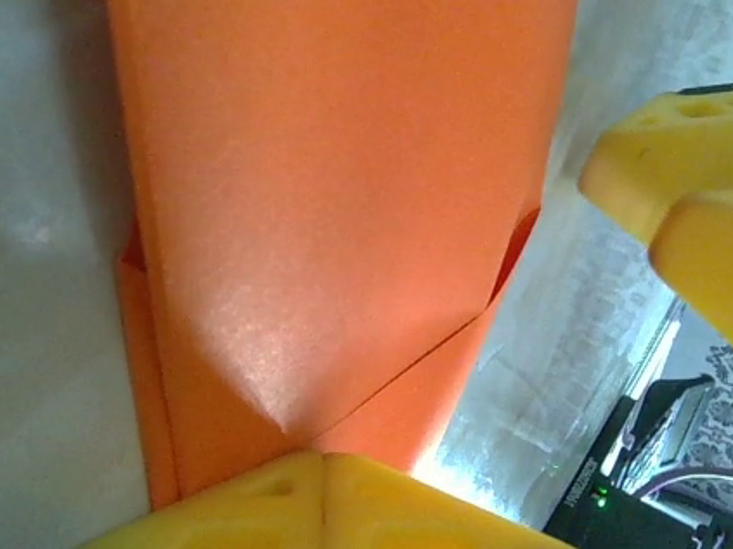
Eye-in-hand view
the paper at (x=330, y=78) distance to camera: 6.7 centimetres.
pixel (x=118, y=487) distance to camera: 6.7 centimetres.
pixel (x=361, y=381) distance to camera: 9.9 centimetres.
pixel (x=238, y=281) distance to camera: 6.7 centimetres.
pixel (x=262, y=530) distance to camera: 7.1 centimetres.
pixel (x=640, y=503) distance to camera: 43.4 centimetres.
